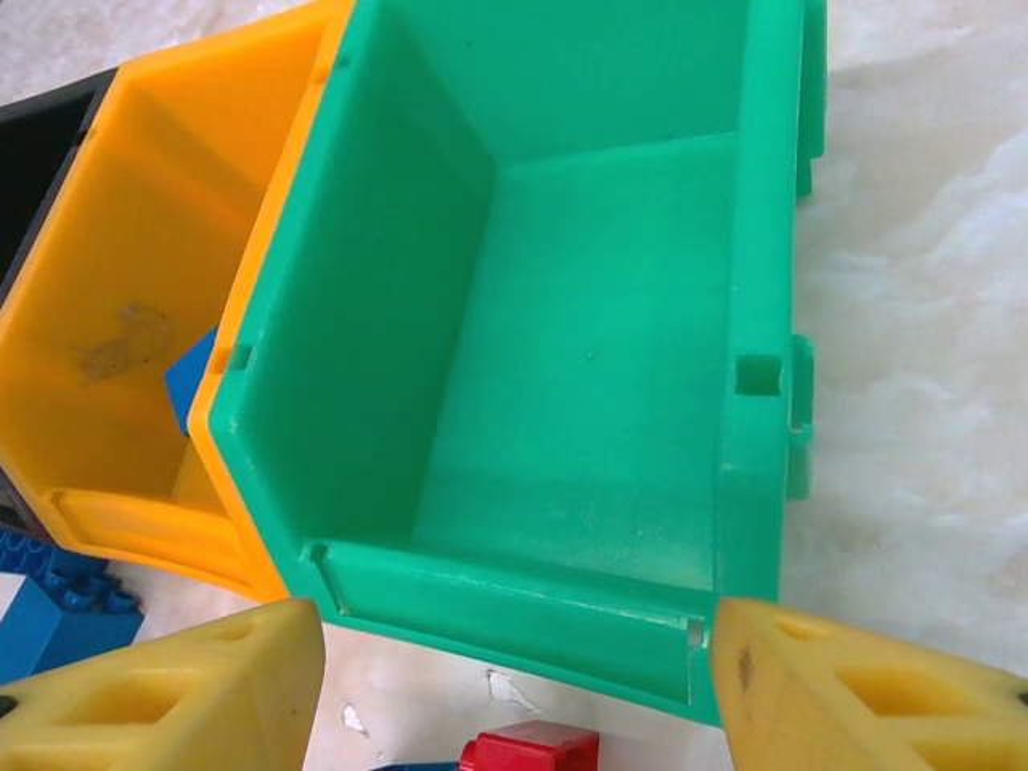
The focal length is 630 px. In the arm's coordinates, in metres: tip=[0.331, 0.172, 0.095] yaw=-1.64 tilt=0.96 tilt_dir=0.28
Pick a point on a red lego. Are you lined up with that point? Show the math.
Red lego: pixel (537, 746)
Spot straight below the gripper: (611, 643)
Gap right in the picture ≈ -0.021 m
Gap up in the picture ≈ -0.019 m
Picture right, in the arm's axes = (cos(yaw), sin(yaw)) = (cos(-1.64), sin(-1.64)) = (-0.069, -0.998)
Picture up, in the arm's axes = (-sin(yaw), cos(yaw)) = (0.998, -0.069)
Move = gap right × picture right + gap up × picture up = -0.021 × (-0.069, -0.998) + (-0.019) × (0.998, -0.069) = (-0.018, 0.022) m
Goal = tip + move = (0.331, 0.172) + (-0.018, 0.022) = (0.313, 0.194) m
Length of the move = √((-0.018)² + 0.022²) = 0.028 m
Lined up (within 0.02 m)? 0.028 ≥ 0.02, so no
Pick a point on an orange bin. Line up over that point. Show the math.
Orange bin: pixel (172, 191)
Spot straight below the gripper: (611, 643)
Gap right in the picture ≈ -0.164 m
Gap up in the picture ≈ 0.172 m
Picture right, in the arm's axes = (cos(yaw), sin(yaw)) = (cos(-1.64), sin(-1.64)) = (-0.069, -0.998)
Picture up, in the arm's axes = (-sin(yaw), cos(yaw)) = (0.998, -0.069)
Move = gap right × picture right + gap up × picture up = -0.164 × (-0.069, -0.998) + 0.172 × (0.998, -0.069) = (0.183, 0.152) m
Goal = tip + move = (0.331, 0.172) + (0.183, 0.152) = (0.514, 0.324) m
Length of the move = √(0.183² + 0.152²) = 0.238 m
Already lined up (within 0.02 m)? 0.238 ≥ 0.02, so no
